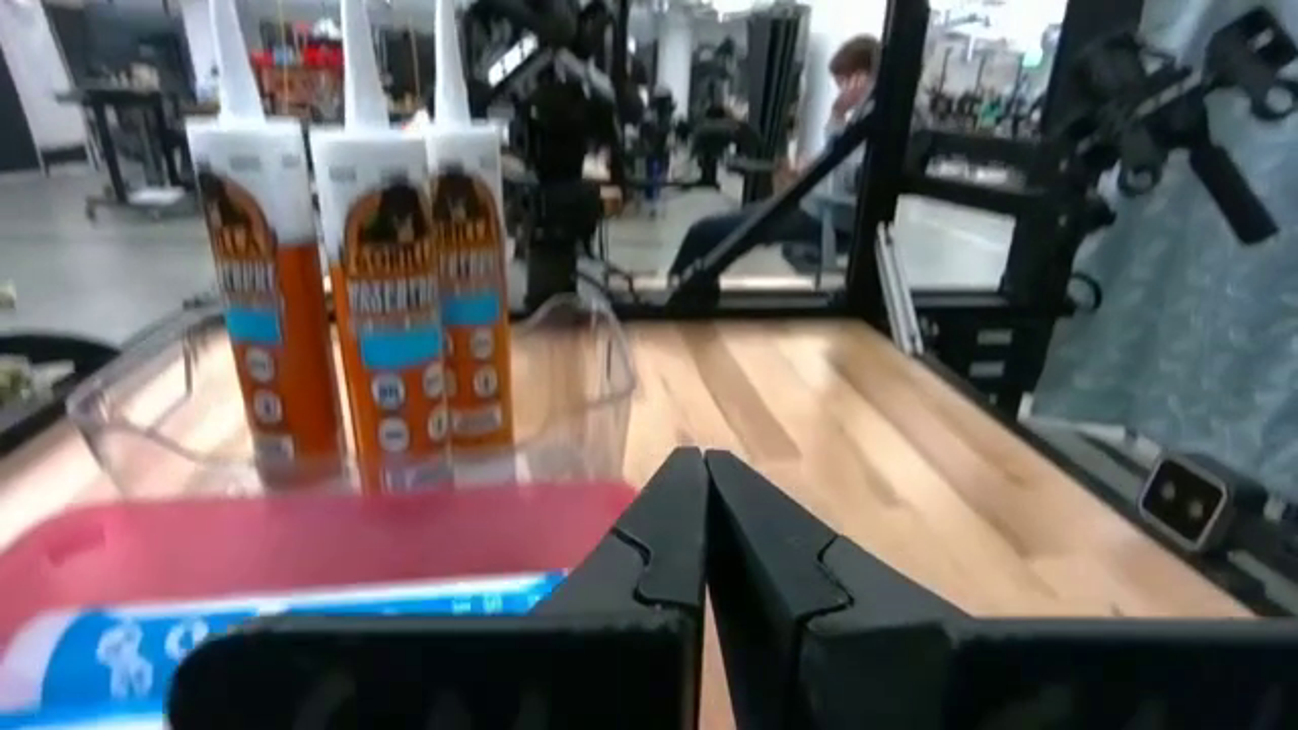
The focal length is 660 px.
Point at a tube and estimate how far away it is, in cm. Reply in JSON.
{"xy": [372, 163], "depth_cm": 28.3}
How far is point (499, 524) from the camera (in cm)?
32.2
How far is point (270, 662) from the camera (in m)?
0.035
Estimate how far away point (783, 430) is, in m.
0.533
